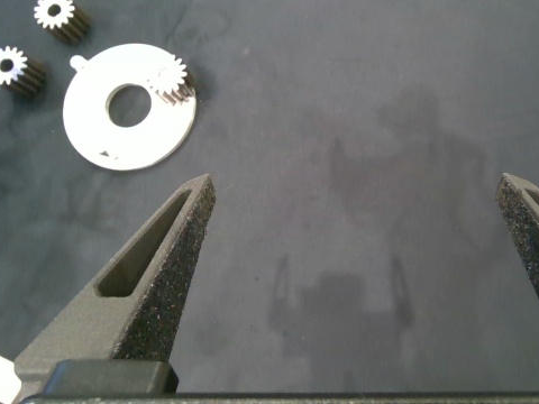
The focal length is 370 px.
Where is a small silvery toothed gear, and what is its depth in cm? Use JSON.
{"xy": [171, 83], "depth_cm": 37.0}
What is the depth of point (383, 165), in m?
0.367
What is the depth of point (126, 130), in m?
0.380
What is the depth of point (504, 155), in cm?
36.5
